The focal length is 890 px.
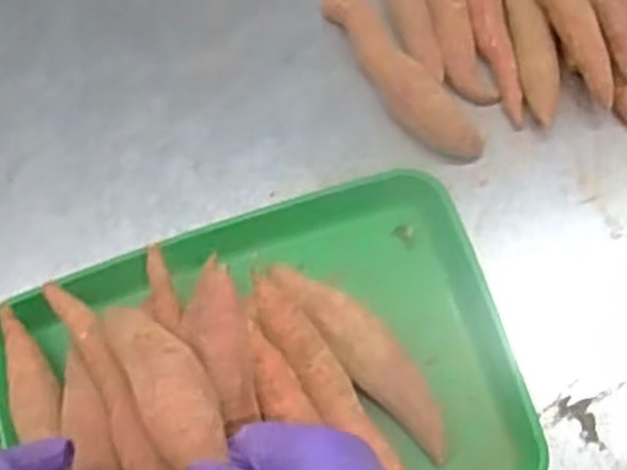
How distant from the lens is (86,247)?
70.3cm

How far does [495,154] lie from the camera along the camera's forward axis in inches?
26.91

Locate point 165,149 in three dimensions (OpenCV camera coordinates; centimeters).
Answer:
(-10.7, -6.1, 72.7)

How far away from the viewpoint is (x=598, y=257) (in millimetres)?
640

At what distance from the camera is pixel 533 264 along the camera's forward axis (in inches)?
25.51

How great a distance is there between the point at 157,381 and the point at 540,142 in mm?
374

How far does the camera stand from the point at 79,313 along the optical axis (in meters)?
0.536

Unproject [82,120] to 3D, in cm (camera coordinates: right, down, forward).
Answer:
(-16.8, -8.2, 74.1)

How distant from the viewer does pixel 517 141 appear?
2.242ft

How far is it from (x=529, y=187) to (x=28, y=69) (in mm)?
402

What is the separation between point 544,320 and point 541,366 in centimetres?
3.4

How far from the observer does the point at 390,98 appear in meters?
0.683

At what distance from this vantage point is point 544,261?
64.6cm

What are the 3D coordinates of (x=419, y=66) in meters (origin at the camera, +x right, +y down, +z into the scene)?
(0.083, -0.123, 0.685)

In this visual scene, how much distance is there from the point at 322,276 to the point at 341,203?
0.157ft

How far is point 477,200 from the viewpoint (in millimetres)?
675

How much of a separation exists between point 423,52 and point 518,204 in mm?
136
